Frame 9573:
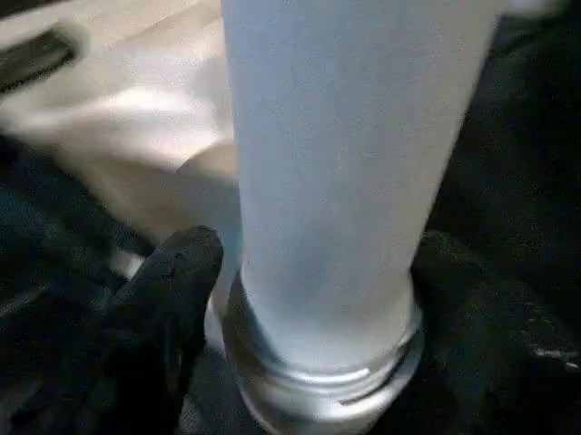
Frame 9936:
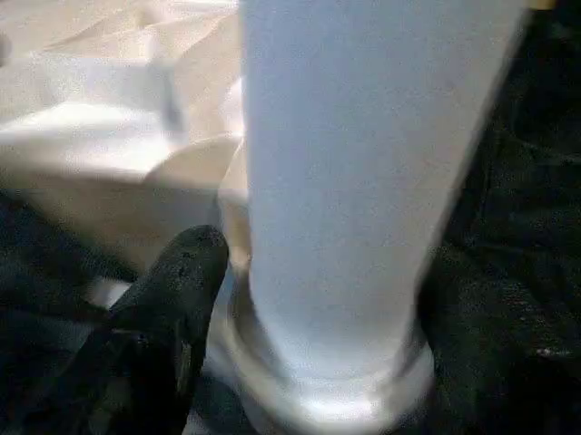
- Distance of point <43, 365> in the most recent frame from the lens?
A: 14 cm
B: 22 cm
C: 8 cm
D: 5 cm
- A
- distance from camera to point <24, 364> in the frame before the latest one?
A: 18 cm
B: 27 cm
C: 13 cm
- C
